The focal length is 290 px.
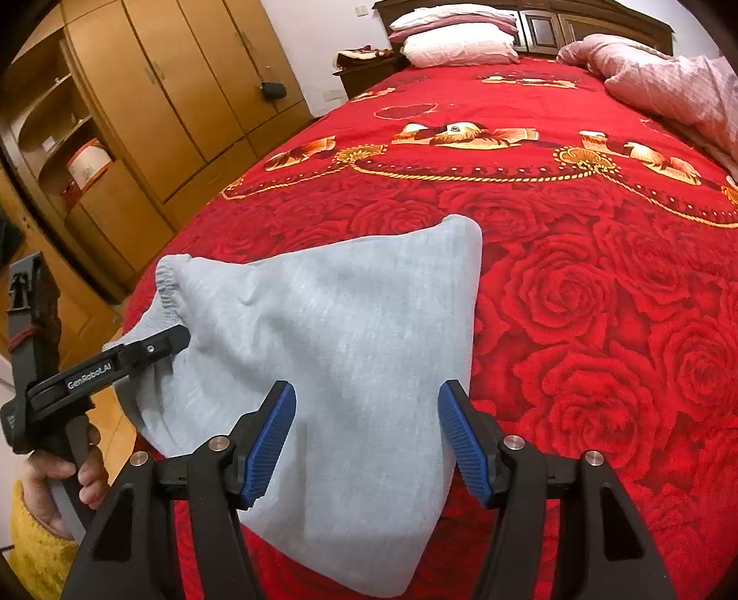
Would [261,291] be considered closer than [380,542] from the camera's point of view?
No

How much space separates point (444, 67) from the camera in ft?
3.218

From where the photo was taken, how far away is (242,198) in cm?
40.2

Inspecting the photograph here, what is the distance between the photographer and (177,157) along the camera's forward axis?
1302 millimetres

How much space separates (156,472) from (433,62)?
1538 mm

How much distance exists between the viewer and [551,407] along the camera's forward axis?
111 mm

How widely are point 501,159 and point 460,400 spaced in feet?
0.870

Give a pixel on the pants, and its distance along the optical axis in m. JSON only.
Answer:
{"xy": [349, 353], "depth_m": 0.132}

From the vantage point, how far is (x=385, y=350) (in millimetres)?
130

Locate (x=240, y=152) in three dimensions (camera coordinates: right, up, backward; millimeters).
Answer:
(-879, 1025, -1681)

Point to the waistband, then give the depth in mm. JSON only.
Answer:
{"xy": [167, 286], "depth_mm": 203}

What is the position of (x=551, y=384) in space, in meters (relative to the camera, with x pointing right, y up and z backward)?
(0.089, -0.041, -0.118)

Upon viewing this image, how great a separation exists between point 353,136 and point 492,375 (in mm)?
424

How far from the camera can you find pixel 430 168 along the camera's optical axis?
0.904 feet

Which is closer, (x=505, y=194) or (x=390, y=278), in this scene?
(x=390, y=278)

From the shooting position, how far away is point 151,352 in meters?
0.154

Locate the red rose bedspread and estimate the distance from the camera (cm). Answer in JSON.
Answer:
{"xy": [605, 300], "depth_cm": 12.9}

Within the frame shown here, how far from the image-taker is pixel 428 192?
245 millimetres

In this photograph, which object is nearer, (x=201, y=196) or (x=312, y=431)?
(x=312, y=431)

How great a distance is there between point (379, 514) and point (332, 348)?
7.9cm
